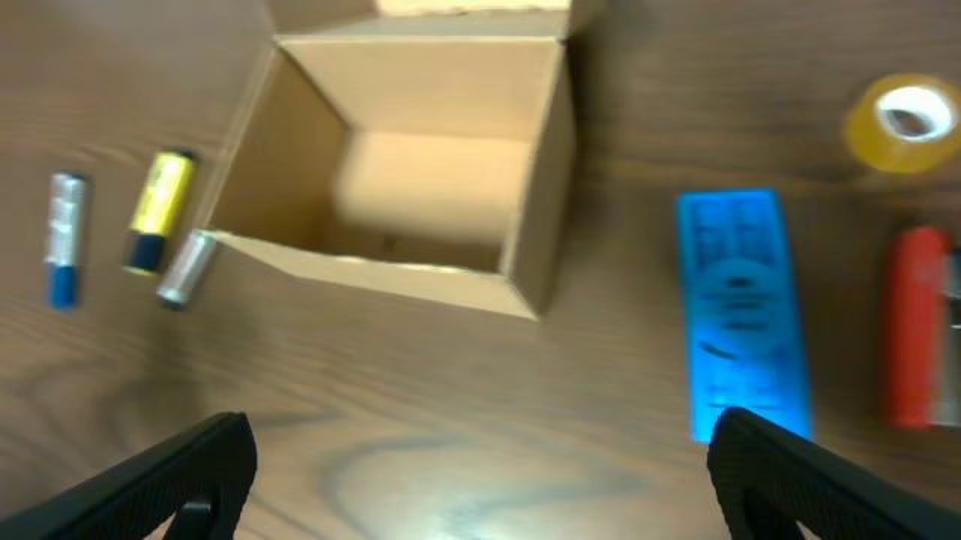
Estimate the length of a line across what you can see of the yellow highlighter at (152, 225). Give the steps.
True size ≈ 11.6 cm
Opposite edges: (136, 271), (180, 150)
Apparent size = √((180 − 136)² + (271 − 150)²) = 129 px
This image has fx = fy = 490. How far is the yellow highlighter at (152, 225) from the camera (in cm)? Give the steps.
Depth = focal length × true size ÷ apparent size = 490 × 11.6 ÷ 129 = 44.1 cm
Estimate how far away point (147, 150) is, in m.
0.468
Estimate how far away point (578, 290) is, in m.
0.316
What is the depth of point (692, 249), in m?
0.282
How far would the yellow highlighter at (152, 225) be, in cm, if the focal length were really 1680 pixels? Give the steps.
Depth = focal length × true size ÷ apparent size = 1680 × 11.6 ÷ 129 = 151.1 cm
